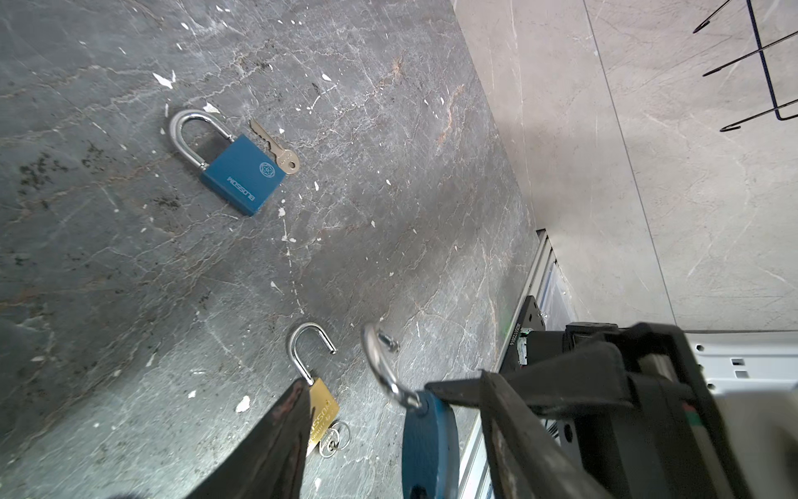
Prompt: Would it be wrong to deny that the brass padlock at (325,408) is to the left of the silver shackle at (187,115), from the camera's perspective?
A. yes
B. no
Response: B

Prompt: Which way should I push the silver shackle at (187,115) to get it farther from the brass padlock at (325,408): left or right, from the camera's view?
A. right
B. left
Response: B

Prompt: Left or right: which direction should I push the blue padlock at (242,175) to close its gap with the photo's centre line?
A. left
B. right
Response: B

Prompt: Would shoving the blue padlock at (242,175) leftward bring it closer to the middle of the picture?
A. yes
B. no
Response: B

